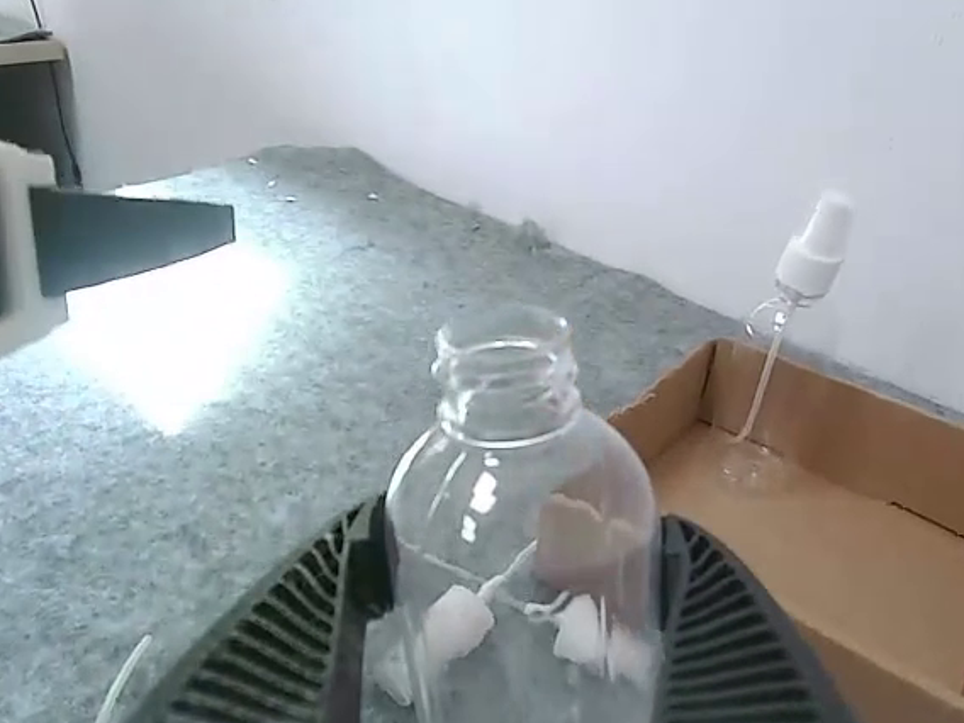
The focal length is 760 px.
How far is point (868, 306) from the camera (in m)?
0.496
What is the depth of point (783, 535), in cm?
36.7
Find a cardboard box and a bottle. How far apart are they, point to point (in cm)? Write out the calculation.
Cardboard box: at (893, 540), depth ≈ 36.9 cm
Bottle: at (523, 515), depth ≈ 11.0 cm
Gap across the image ≈ 19.2 cm
Depth gap = 36.9 - 11.0 = 25.9 cm
Distance = √(gap across the image² + depth gap²) = √(19.2² + 25.9²) = 32.2 cm
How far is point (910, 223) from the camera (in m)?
0.458
